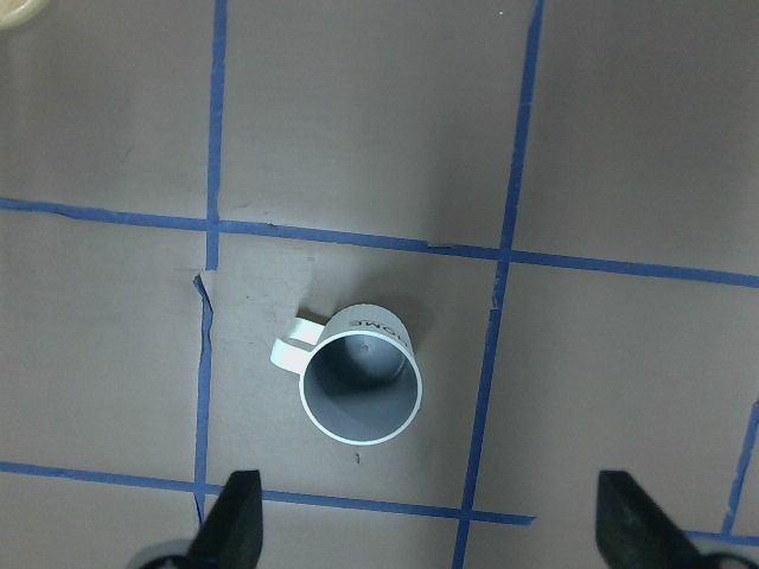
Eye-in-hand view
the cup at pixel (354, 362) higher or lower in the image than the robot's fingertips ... Higher
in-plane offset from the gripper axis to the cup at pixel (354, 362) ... Left 3.8 cm, down 4.1 cm
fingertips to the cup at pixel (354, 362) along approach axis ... 31.1 cm
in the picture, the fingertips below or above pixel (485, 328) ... Below
